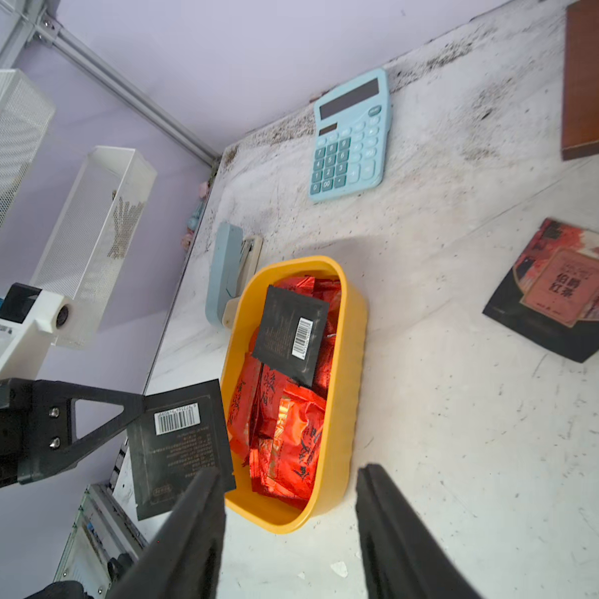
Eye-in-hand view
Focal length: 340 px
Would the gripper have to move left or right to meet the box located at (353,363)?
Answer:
right
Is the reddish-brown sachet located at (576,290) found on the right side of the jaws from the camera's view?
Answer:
yes
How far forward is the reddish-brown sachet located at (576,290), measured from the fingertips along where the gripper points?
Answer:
16.2 centimeters
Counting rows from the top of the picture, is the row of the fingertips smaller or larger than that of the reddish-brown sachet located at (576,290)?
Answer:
larger
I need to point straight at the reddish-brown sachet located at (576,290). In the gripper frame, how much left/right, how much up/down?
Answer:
right by 21.3 centimeters, down by 2.2 centimeters
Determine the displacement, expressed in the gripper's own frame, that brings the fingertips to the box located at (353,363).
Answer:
right by 6.3 centimeters, down by 11.7 centimeters, forward by 20.3 centimeters
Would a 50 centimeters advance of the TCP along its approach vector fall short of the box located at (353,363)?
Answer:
no
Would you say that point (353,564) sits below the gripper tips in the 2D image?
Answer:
yes
